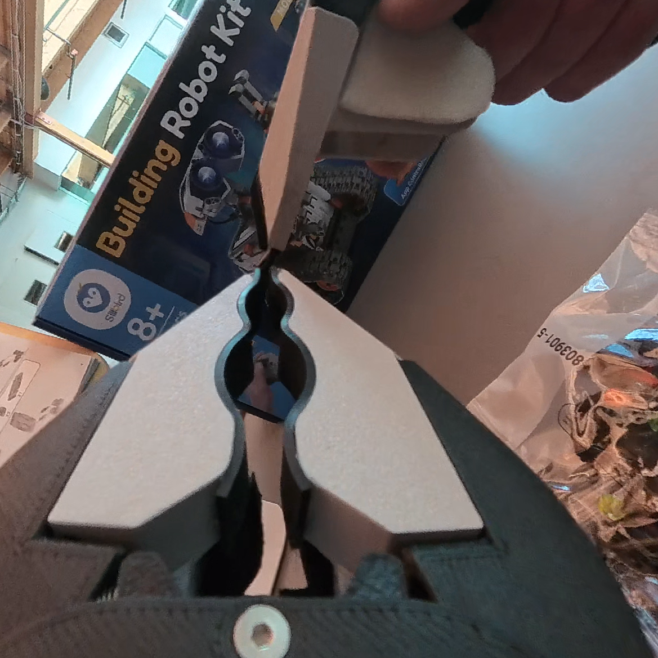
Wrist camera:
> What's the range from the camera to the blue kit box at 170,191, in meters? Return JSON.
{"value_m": 0.314}
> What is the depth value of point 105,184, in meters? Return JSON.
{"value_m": 0.296}
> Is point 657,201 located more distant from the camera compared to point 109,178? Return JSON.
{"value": false}
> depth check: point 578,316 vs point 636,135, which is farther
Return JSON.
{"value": "point 636,135"}
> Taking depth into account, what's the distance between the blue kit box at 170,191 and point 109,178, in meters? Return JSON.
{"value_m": 0.043}
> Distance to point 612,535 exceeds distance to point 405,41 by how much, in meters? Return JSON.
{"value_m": 0.041}
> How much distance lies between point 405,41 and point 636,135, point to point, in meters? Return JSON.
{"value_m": 0.182}
